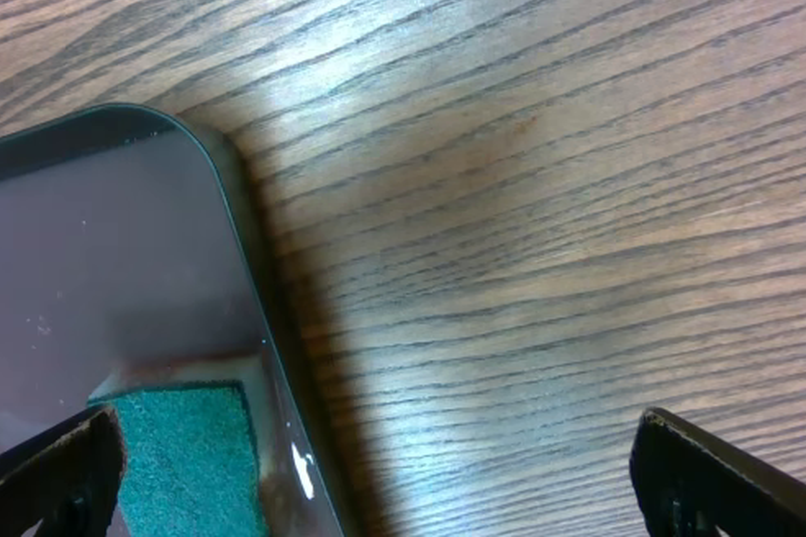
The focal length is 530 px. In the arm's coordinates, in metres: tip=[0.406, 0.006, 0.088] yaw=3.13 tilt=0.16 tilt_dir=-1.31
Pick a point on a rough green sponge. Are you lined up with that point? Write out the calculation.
Rough green sponge: pixel (189, 495)
Where the gripper would land: (388, 266)
Offset right in the picture ~ -0.064 m
Offset up in the picture ~ -0.070 m
Picture right, in the arm's axes = (cos(yaw), sin(yaw)) = (cos(3.13), sin(3.13)) = (-1.000, 0.012)
Picture up, in the arm's axes = (-sin(yaw), cos(yaw)) = (-0.012, -1.000)
Move = offset right * picture right + offset up * picture up = -0.064 * (-1.000, 0.012) + (-0.070) * (-0.012, -1.000) = (0.065, 0.069) m
Target = tip + move = (0.406, 0.006) + (0.065, 0.069) = (0.471, 0.075) m
Distance to move = sqrt(0.065**2 + 0.069**2) = 0.095 m
Lined up (within 0.02 m)? 0.095 >= 0.02, so no
